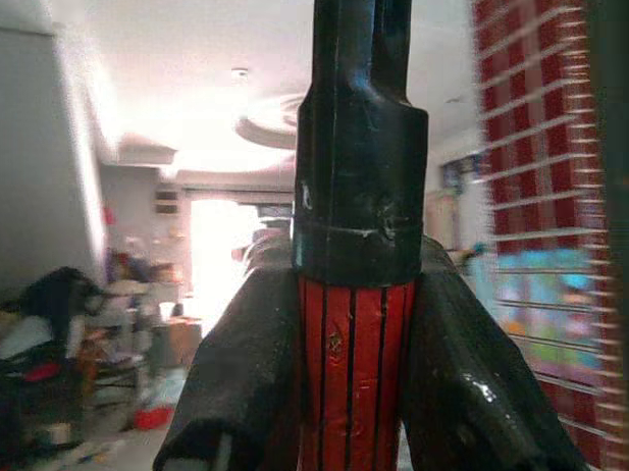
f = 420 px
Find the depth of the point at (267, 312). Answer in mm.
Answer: Roughly 65mm.
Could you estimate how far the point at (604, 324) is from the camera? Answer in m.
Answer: It's roughly 0.506m from the lens.
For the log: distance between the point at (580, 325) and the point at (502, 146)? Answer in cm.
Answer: Best guess: 27.5cm.
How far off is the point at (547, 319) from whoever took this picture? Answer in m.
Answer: Depth: 0.559m.
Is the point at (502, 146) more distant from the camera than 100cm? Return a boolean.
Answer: False
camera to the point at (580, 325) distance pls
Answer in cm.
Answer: The point at (580, 325) sits about 52.2cm away.
